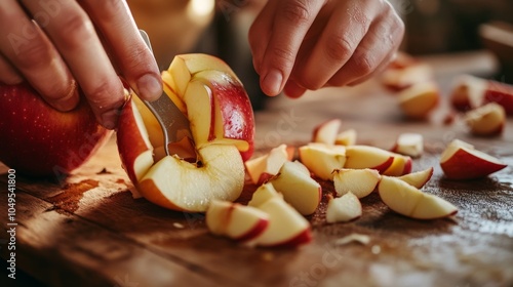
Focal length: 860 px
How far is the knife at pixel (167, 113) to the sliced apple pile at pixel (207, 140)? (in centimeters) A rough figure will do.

about 3 cm

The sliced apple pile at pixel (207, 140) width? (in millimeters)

about 70 mm

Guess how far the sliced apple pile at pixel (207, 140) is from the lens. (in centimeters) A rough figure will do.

about 47 cm

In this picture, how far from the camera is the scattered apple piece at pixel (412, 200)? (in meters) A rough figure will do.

about 0.44 m

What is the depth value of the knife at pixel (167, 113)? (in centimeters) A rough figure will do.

about 46 cm

